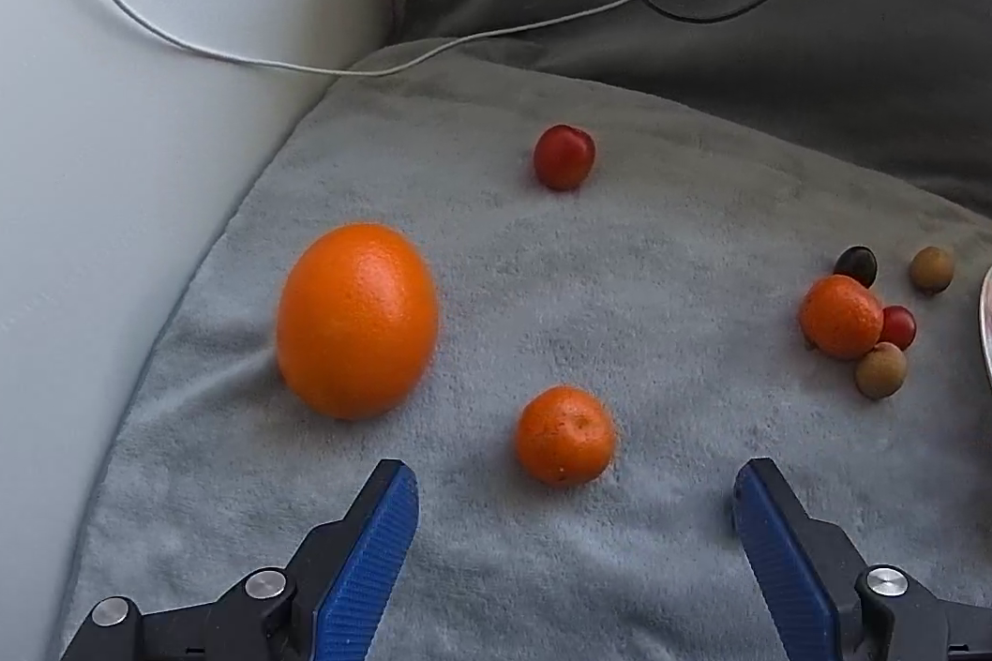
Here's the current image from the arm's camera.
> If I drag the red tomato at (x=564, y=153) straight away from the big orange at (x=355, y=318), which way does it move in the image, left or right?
right
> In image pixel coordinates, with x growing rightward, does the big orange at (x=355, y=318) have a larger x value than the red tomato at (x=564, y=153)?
no
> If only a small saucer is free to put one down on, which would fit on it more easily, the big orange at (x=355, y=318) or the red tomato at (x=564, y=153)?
the red tomato
